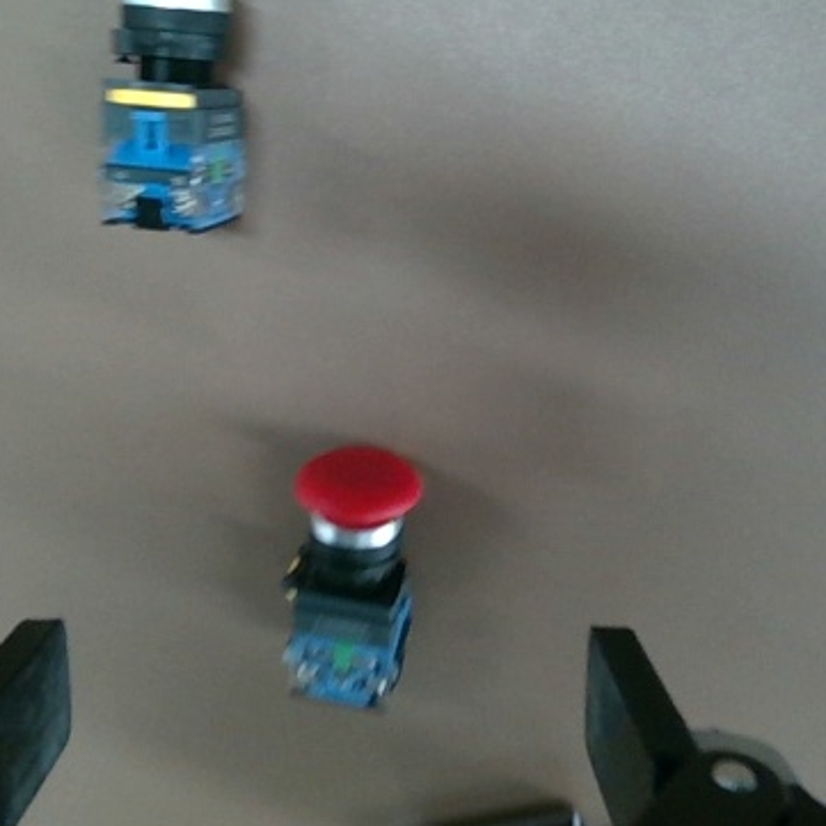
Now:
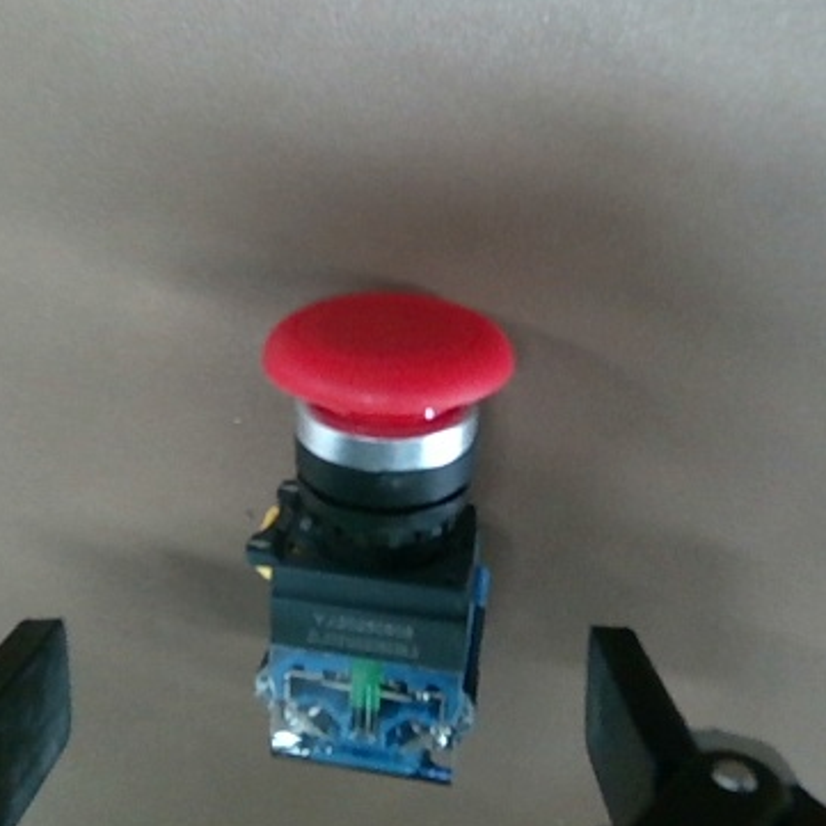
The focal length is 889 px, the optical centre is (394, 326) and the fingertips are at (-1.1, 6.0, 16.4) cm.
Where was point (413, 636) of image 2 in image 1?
[366, 632]
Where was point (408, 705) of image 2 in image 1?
[364, 668]
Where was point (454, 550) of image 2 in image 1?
[390, 587]
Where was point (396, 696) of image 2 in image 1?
[358, 663]
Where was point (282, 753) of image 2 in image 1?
[295, 694]
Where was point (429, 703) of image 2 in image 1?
[375, 667]
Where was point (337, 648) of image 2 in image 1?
[327, 637]
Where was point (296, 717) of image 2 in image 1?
[303, 674]
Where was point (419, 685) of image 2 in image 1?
[370, 657]
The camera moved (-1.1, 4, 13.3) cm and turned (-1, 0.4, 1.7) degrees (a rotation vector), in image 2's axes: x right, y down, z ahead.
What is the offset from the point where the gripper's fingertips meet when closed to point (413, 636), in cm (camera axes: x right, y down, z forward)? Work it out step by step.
Match in image 1: (366, 632)
Lens distortion: small
Corrected for the turn = (366, 632) rotated by (1, -0.4, -1.7) degrees = (369, 616)
Shift in x = 369 - 413 = -44 px
Pixels from centre = 369 - 394 = -25 px
Depth = (focal length * move right - pixels from centre * move ahead) / shift = (889 * (-1.1) - (-25) * 13.3) / (-44) = (-977.9 - (-332.5)) / (-44) = -645.4 / (-44) = 14.7 cm
Right of the camera = (x - centre x) * depth / focal length = (413 - 394) * 14.7 / 889 = 0.3 cm
Down from the camera = (y - centre y) * depth / focal length = (636 - 326) * 14.7 / 889 = 5.1 cm
Offset = (right, down, depth) - fingertips = (0.3, 5.1, 14.7) - (-1.1, 6.0, 16.4) = (1.4, -0.9, -1.7) cm
Would closing now pinch that exact spot? yes
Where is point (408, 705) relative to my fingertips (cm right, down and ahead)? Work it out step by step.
Match in image 1: (364, 668)
Lens distortion: small
Corrected for the turn = (364, 668) rotated by (1, -0.4, -1.7) degrees = (368, 651)
Shift in y = 651 - 705 = -54 px
Pixels from centre = 651 - 326 = 325 px
Depth = (focal length * move down - pixels from centre * move ahead) / shift = (889 * 4 - 325 * 13.3) / (-54) = (3556 - 4322.5) / (-54) = -766.5 / (-54) = 14.2 cm
Right of the camera = (x - centre x) * depth / focal length = (408 - 394) * 14.2 / 889 = 0.2 cm
Down from the camera = (y - centre y) * depth / focal length = (705 - 326) * 14.2 / 889 = 6.1 cm
Offset = (right, down, depth) - fingertips = (0.2, 6.1, 14.2) - (-1.1, 6.0, 16.4) = (1.3, 0.1, -2.2) cm
Would closing now pinch that exact spot? yes
